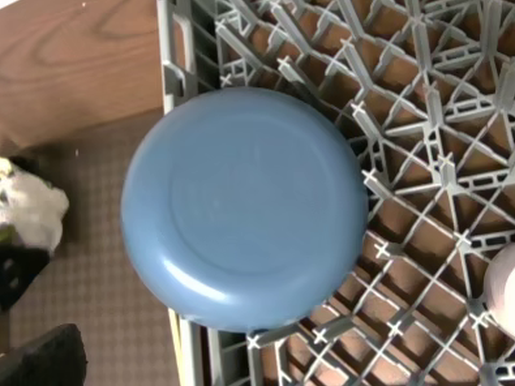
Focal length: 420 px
The real-world width of the blue plate at x=245, y=200 is close to 17.8 cm.
The range from the camera to the blue plate at x=245, y=200 is 30.3 cm.
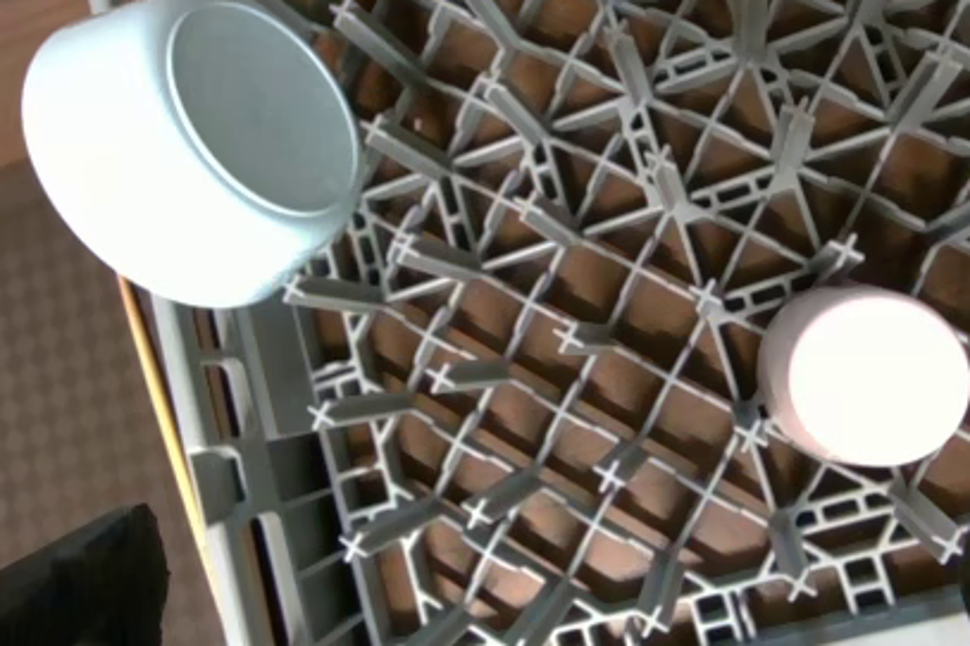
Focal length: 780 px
The real-world width of the white bowl at x=191, y=132 is close to 10.8 cm.
The range from the camera to the white bowl at x=191, y=132 is 24.2 cm.
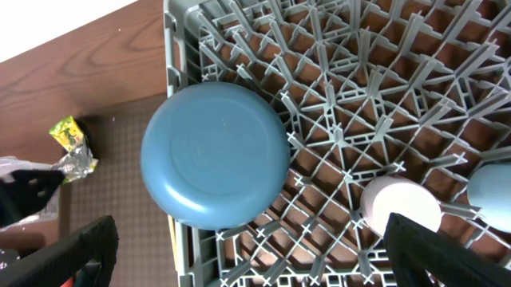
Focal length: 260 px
The range from the camera to the blue plate at x=215, y=151 is 30.6 cm.
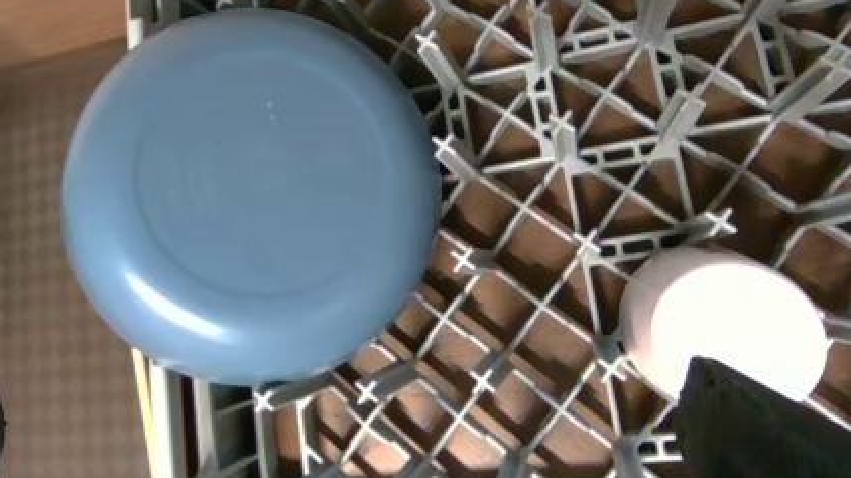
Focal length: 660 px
The range from the camera to the blue plate at x=255, y=180 is 30.4 cm.
